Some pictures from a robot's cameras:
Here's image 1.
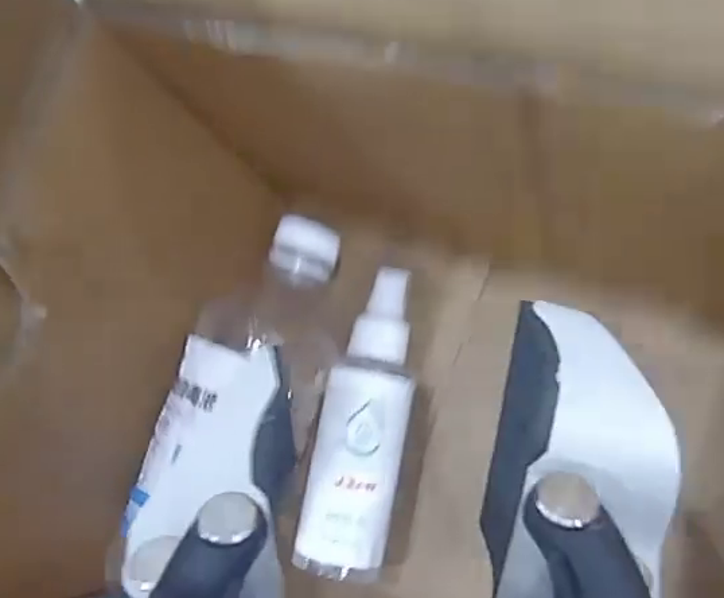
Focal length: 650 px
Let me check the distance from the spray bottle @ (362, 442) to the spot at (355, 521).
~32mm.
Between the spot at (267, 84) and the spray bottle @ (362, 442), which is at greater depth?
The spray bottle @ (362, 442).
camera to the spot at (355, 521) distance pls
~260mm.
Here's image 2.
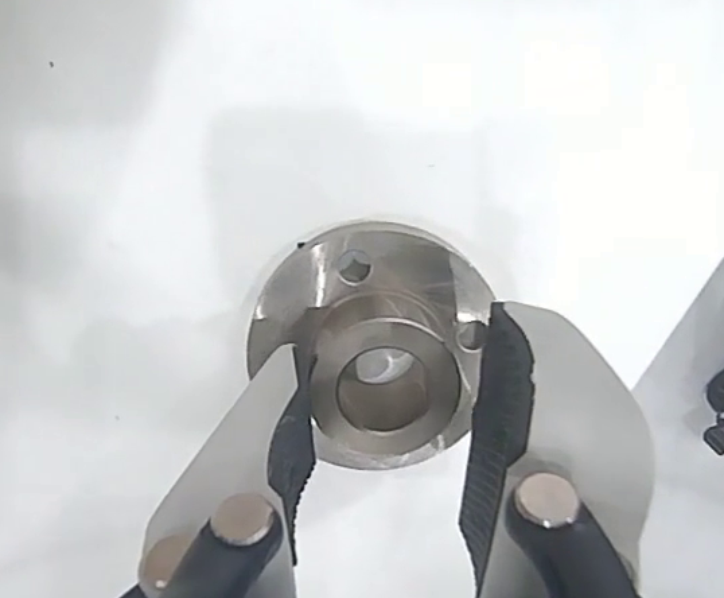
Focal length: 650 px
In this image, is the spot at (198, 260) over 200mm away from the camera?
No.
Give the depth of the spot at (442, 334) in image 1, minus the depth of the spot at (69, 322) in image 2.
154mm.
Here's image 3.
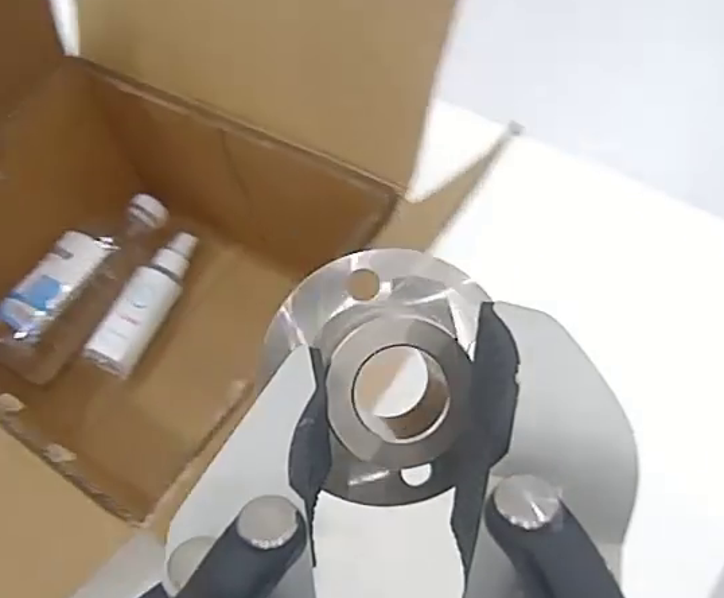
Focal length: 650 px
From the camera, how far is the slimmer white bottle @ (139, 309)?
~535mm.
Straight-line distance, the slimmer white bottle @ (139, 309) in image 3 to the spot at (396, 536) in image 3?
~272mm.
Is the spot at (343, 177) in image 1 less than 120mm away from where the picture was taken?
No.
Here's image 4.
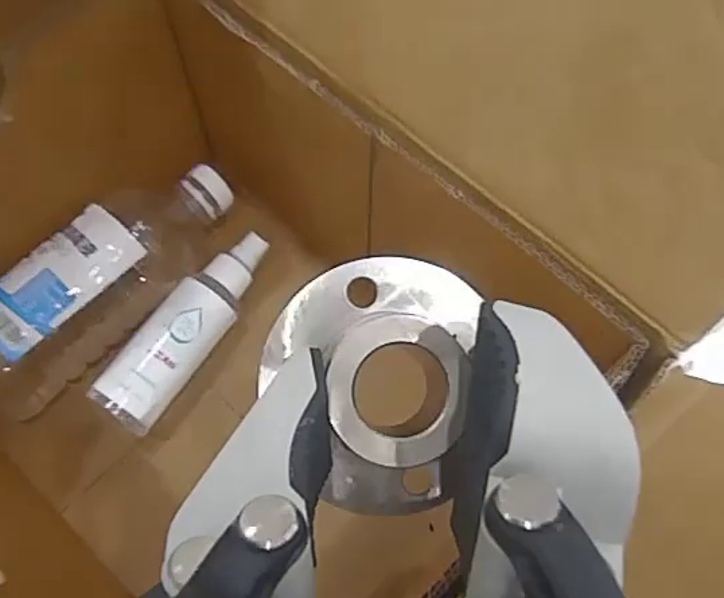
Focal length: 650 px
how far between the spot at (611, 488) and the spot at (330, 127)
~248mm.
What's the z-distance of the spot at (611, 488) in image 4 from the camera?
~90mm.
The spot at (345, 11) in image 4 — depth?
~277mm.
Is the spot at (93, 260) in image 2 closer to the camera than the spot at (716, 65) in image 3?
Yes.
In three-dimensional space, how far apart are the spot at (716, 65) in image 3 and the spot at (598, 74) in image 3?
~279mm.
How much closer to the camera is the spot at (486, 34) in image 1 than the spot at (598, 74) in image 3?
1342mm.
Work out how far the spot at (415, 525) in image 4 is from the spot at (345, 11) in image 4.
~260mm.
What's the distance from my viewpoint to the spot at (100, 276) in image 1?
~247mm.
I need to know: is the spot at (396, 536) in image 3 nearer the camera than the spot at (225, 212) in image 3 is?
Yes.
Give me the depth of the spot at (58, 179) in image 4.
~358mm.
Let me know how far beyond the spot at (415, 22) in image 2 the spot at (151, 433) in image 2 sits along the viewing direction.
~24mm.
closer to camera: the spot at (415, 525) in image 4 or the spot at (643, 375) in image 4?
The spot at (643, 375) in image 4.
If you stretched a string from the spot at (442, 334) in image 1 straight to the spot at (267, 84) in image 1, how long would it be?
~136mm.
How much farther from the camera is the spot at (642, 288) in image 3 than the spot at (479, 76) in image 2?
381mm.
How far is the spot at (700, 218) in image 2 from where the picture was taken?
~150mm.
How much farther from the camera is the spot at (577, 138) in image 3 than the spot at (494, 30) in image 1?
1255mm.
